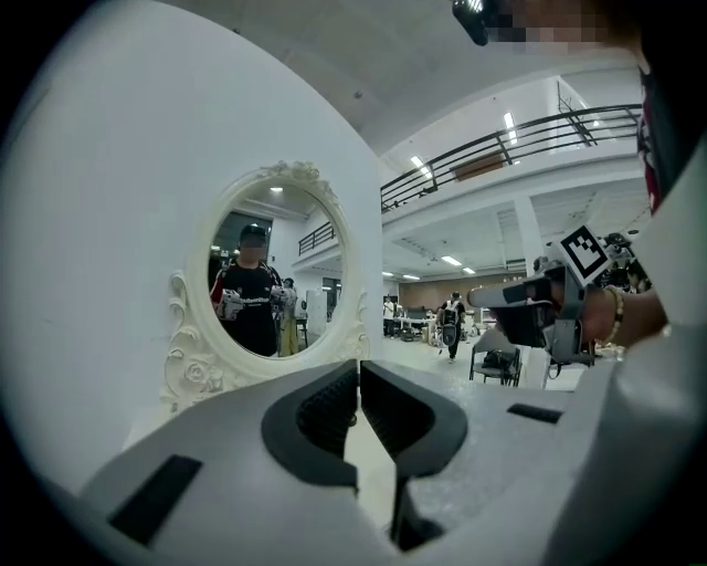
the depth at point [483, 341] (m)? about 1.538 meters
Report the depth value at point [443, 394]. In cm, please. about 6.3 centimeters
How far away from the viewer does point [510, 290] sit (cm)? about 15.9 centimeters
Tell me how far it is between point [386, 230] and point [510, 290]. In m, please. about 3.271 meters
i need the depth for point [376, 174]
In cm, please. about 89.3 centimeters
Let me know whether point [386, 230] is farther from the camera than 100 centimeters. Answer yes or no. yes
